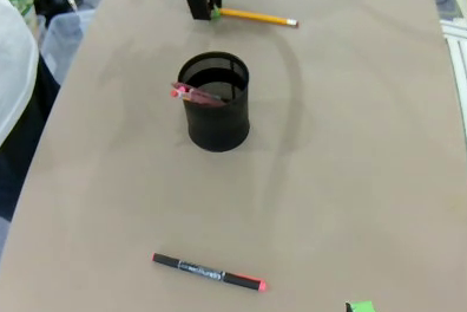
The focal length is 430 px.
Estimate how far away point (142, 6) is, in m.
0.674
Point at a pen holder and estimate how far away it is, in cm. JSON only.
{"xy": [218, 73], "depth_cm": 51.1}
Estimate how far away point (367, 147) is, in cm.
54.3
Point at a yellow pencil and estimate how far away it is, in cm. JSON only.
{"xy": [229, 12], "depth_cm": 64.6}
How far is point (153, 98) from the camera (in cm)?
59.2
